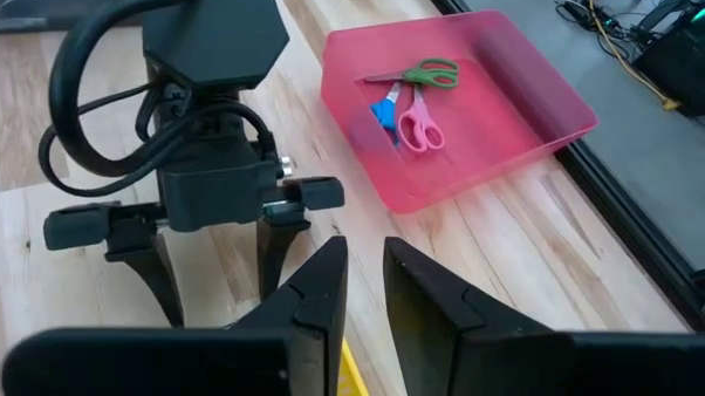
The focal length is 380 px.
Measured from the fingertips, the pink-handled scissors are 319 millimeters away.
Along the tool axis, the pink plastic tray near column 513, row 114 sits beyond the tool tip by 383 millimeters.
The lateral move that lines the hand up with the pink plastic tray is 219 millimeters right.
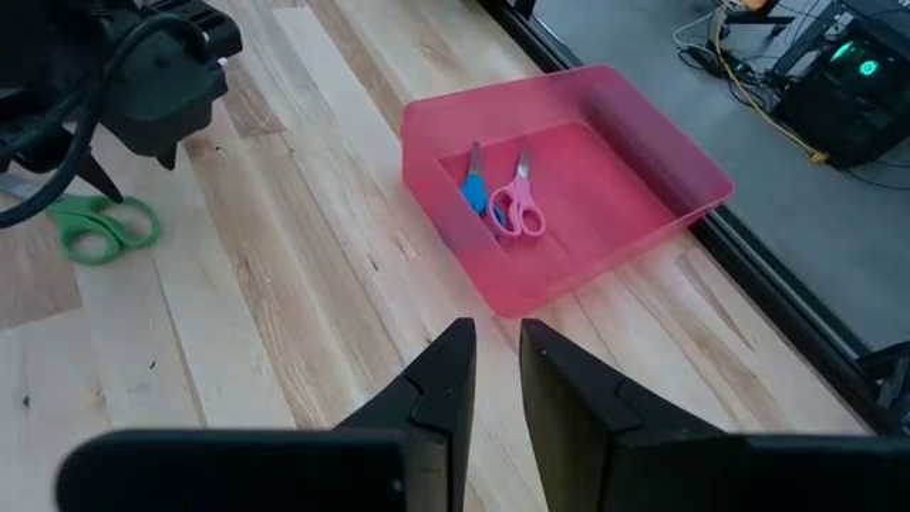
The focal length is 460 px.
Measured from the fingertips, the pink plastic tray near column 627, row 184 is 421 millimeters away.
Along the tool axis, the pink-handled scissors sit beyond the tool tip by 302 millimeters.
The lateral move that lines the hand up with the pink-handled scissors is 53 millimeters right.
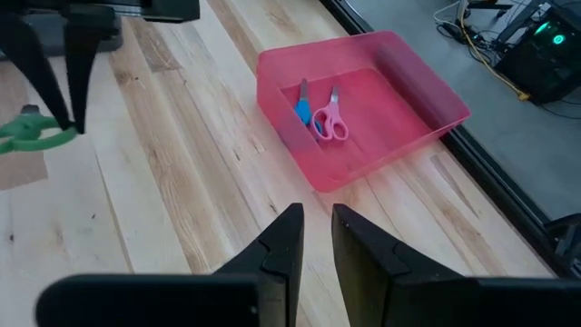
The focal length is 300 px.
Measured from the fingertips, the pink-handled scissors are 320 millimeters away.
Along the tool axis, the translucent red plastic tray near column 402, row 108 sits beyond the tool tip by 385 millimeters.
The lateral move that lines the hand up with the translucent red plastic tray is 171 millimeters right.
